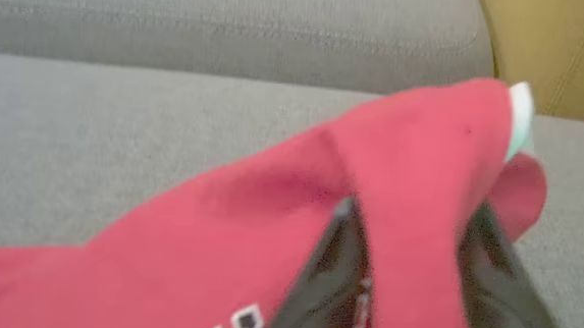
Question: Which is the far one, the spot at (312, 65) or the spot at (50, 166)?
Answer: The spot at (312, 65) lies farther out.

Question: what is distance between the spot at (302, 74) and the spot at (213, 14)
(Unit: inches)
Answer: Around 3.6 inches, point to point.

Question: What's the distance from my viewpoint to the spot at (213, 14)? (Unit: inches)
Answer: That's 18.4 inches.

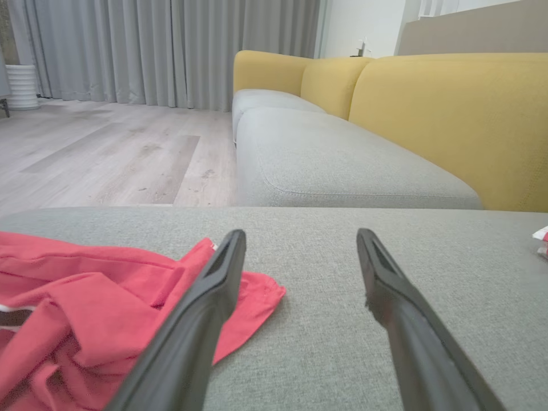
Question: Which is the far one, the spot at (111, 35) or the spot at (135, 125)?
Answer: The spot at (111, 35) lies farther out.

Question: what is distance between the spot at (111, 35) and the spot at (246, 51)
(Unit: inches)
Answer: Around 60.9 inches, point to point.

Question: What's the distance from my viewpoint to the spot at (246, 51)? (Unit: inches)
Answer: That's 102.6 inches.

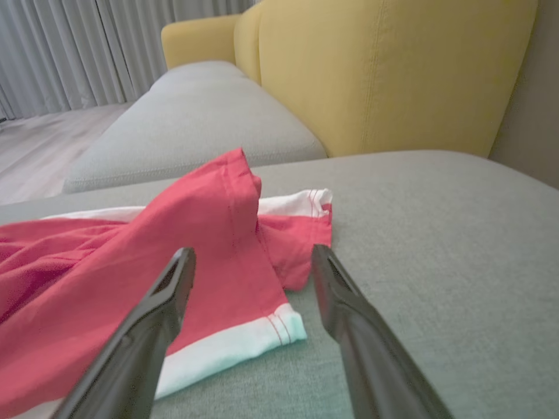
Question: Which is the far one, the spot at (449, 248) or the spot at (145, 278)?
Answer: The spot at (449, 248) lies farther out.

Question: what is distance between the spot at (314, 227) and the spot at (303, 169)
(Unit: inches)
Answer: Around 6.5 inches, point to point.

Question: What's the distance from my viewpoint to the spot at (434, 25)? (Unit: inches)
Answer: That's 18.8 inches.

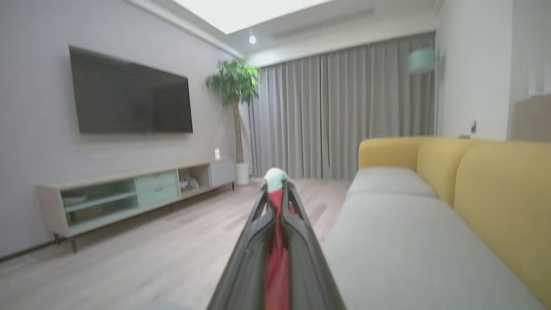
Question: Which is the far one, the spot at (392, 214) or the spot at (320, 194)?
Answer: The spot at (320, 194) lies farther out.

Question: what is distance between the spot at (407, 241) and the spot at (226, 198)
(Unit: inches)
Answer: Around 92.1 inches, point to point.

Question: What's the distance from my viewpoint to the spot at (55, 179)? (Unit: inches)
Answer: That's 64.9 inches.

